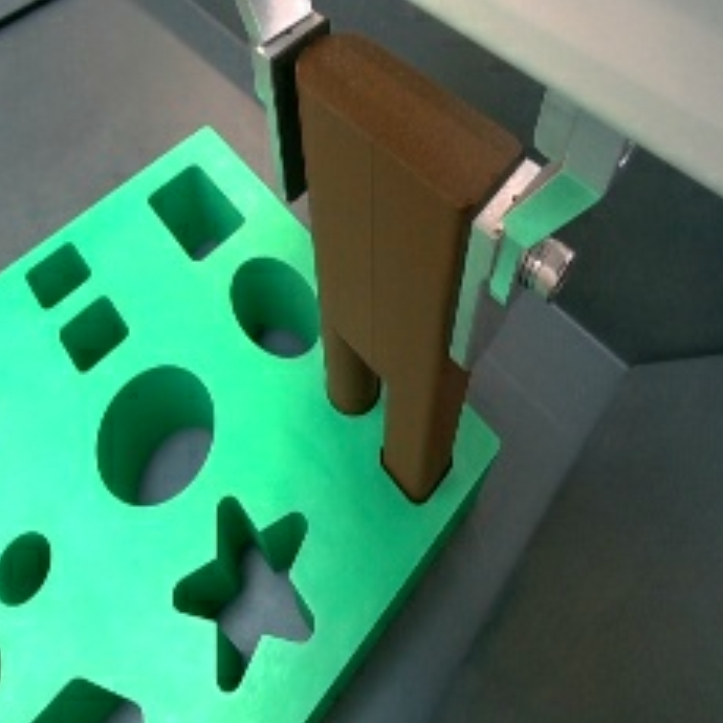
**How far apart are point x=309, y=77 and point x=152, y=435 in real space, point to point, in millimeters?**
195 millimeters

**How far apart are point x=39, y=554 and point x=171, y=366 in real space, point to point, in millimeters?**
85 millimeters

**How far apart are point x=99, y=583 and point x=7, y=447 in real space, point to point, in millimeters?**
71 millimeters

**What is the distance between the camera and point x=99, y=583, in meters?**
0.201 meters

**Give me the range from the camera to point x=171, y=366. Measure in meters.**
0.244 meters

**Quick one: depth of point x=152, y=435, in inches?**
10.6 inches

